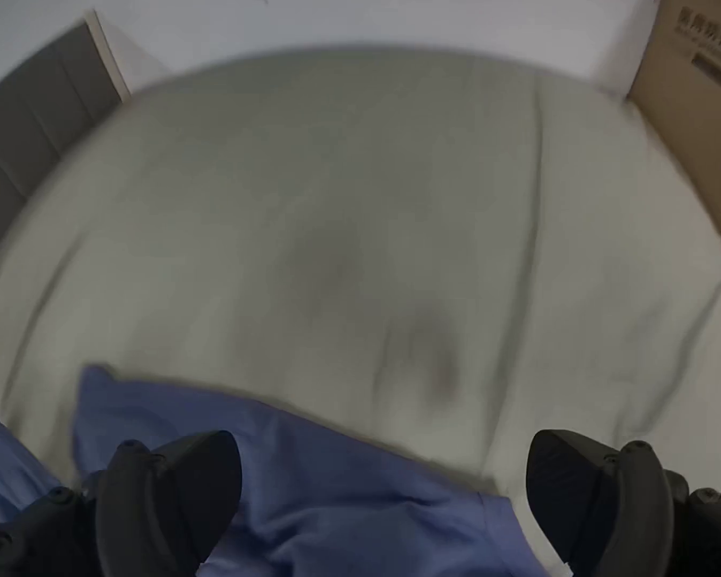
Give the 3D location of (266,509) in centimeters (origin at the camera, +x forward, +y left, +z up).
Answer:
(13.3, 5.4, -12.0)

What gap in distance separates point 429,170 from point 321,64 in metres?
0.344

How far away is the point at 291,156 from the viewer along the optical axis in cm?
28.5

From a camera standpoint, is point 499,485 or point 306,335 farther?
point 306,335

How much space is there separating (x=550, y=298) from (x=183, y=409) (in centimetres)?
26.2

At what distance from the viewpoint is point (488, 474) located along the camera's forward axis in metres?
0.138

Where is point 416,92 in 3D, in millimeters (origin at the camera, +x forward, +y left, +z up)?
(347, -71, 262)

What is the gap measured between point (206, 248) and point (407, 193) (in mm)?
175

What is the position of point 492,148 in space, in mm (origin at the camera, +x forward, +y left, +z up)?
(278, -137, 149)

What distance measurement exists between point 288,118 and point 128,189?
0.221 meters

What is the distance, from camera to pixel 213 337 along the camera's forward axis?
0.193 meters

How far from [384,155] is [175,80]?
24.39 inches

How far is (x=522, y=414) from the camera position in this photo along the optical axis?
0.501ft

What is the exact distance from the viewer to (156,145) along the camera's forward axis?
13.60 inches

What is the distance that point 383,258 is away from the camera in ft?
0.704

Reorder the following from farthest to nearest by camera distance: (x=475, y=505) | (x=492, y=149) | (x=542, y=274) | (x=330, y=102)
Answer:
(x=330, y=102) > (x=492, y=149) > (x=542, y=274) > (x=475, y=505)

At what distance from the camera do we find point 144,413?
0.528ft

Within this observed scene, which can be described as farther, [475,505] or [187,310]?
[187,310]

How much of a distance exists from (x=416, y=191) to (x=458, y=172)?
1.99 inches

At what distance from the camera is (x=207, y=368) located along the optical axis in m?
0.182

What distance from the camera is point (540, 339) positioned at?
0.575ft

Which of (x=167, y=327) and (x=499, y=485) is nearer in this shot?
(x=499, y=485)

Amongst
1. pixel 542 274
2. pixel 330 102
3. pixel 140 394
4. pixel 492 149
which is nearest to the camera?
pixel 140 394
